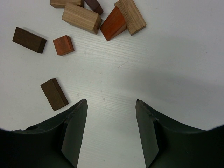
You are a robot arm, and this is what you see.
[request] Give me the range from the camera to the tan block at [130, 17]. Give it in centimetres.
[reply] Its depth is about 23.0 cm.
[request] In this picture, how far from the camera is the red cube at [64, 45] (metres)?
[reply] Maybe 0.252 m.
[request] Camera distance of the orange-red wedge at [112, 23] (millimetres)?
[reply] Approximately 226 mm.
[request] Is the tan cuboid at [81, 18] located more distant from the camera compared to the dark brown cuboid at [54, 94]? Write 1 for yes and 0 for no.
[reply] 0
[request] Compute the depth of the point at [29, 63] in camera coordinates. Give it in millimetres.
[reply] Close to 282 mm.
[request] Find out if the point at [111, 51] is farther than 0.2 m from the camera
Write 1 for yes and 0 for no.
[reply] 1
